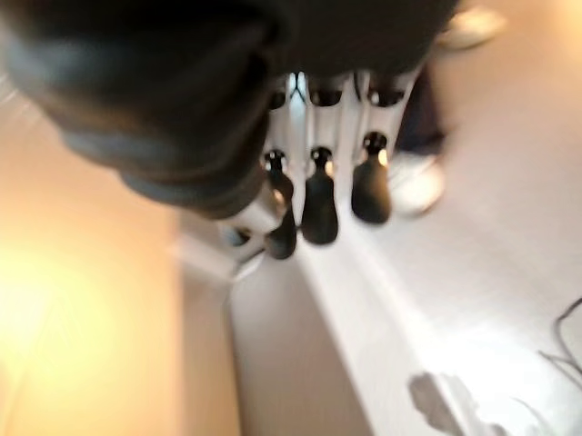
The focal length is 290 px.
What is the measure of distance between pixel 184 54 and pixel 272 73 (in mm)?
22

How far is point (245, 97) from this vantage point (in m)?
0.07

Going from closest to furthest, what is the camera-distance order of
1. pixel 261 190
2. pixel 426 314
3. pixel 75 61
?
pixel 75 61 < pixel 261 190 < pixel 426 314

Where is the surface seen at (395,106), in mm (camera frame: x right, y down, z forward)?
(51, -54, 125)

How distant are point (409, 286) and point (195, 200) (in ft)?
1.92

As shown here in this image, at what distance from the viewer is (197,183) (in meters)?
0.07

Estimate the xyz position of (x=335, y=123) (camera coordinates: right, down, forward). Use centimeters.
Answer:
(2.8, -5.2, 13.7)

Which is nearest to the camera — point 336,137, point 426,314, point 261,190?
point 261,190

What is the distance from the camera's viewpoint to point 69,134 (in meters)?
0.06

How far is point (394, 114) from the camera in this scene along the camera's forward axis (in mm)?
128

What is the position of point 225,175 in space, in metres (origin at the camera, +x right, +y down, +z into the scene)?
(-0.015, -0.017, 0.085)

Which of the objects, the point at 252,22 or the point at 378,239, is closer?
the point at 252,22

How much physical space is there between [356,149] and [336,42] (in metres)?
0.08

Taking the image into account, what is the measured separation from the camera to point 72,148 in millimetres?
66

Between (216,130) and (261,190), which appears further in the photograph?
(261,190)

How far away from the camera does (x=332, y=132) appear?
5.55 inches

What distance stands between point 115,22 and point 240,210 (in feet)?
0.20

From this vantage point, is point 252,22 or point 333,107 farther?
point 333,107

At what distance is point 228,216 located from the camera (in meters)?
0.10

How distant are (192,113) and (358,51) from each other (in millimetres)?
44

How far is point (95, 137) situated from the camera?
2.44 inches

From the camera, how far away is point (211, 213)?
0.10m
